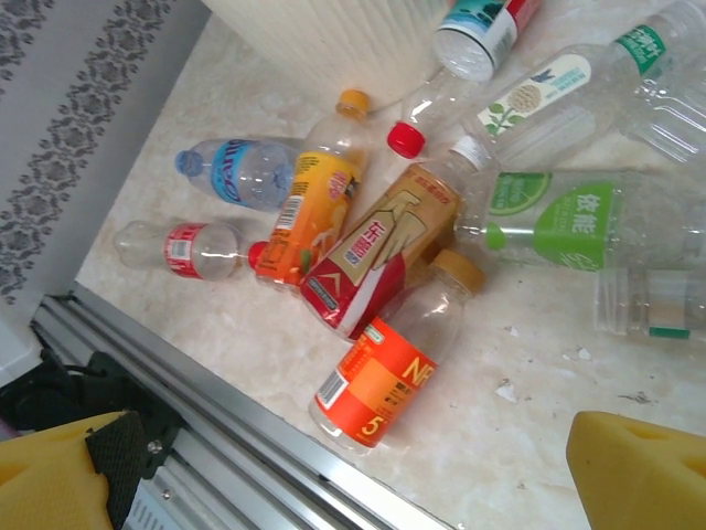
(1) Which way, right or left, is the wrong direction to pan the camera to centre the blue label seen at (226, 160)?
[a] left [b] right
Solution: b
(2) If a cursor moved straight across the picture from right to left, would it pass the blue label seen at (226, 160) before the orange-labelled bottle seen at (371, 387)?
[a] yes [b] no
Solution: b
